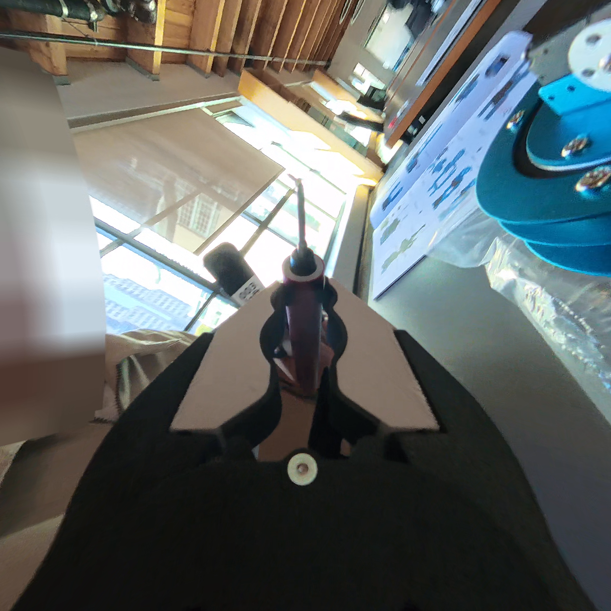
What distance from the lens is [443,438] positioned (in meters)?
0.061

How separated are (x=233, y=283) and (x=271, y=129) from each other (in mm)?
5061

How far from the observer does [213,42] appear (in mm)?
3542

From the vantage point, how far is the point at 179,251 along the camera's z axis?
2120mm

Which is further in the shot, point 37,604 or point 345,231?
point 345,231

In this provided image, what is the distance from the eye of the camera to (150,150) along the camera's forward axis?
7.854ft

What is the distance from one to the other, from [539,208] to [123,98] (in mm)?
3701

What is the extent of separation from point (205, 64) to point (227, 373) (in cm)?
525.7

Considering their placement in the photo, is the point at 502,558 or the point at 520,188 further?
the point at 520,188

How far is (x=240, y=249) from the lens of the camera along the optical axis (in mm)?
2580

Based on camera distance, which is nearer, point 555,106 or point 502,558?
point 502,558

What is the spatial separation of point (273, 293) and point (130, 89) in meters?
3.880

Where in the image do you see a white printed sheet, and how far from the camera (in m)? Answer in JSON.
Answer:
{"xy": [430, 205], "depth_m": 0.326}

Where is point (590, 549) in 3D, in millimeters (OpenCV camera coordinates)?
(91, 78, 82)

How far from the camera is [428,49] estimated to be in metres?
1.321

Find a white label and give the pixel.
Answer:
(248,290)

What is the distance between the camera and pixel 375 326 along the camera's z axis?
0.096 m

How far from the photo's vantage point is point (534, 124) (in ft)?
0.318

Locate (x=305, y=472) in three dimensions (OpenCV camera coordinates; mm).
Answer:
(0, 34, 52)
